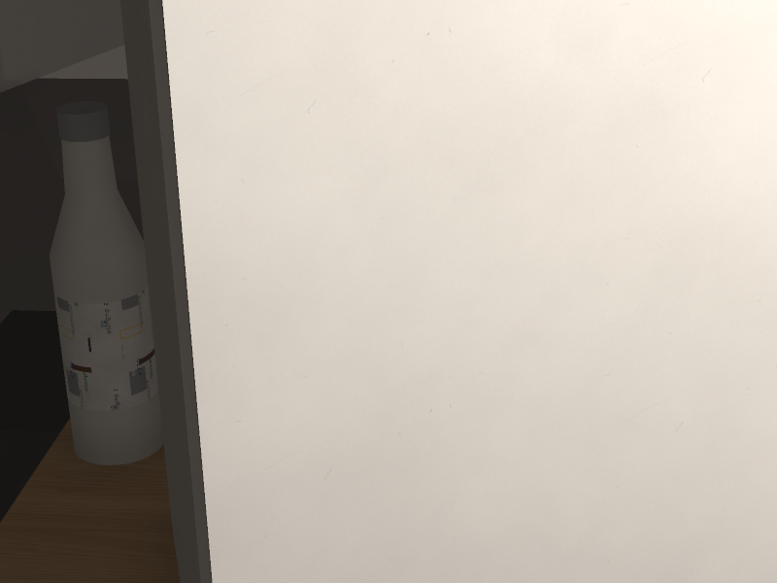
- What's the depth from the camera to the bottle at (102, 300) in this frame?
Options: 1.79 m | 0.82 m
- 0.82 m
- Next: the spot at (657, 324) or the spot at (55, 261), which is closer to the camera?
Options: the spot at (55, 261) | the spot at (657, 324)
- the spot at (657, 324)
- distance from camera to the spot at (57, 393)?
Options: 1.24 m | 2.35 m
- 2.35 m
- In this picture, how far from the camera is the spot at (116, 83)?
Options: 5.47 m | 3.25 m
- 5.47 m
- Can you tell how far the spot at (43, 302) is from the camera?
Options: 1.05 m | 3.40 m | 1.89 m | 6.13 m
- 3.40 m
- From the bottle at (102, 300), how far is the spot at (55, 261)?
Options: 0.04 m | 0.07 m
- 0.04 m
